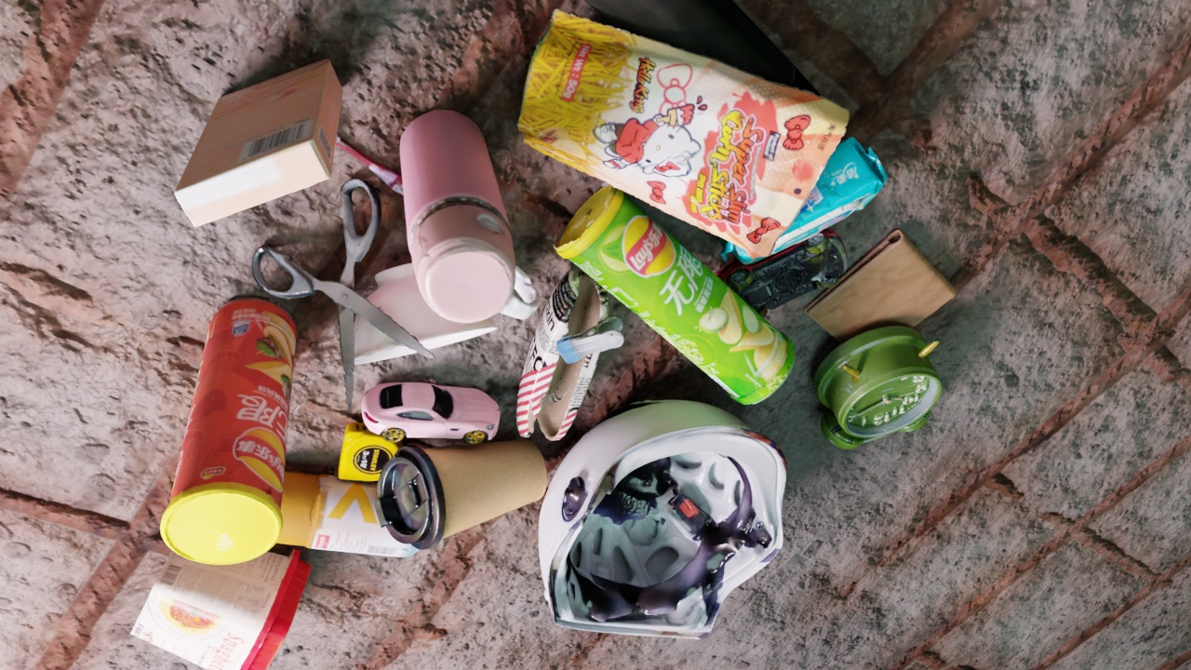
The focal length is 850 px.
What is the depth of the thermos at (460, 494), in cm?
77.8
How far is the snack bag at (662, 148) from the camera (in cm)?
59.5
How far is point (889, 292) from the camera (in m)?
0.804
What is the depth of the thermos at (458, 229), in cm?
57.5
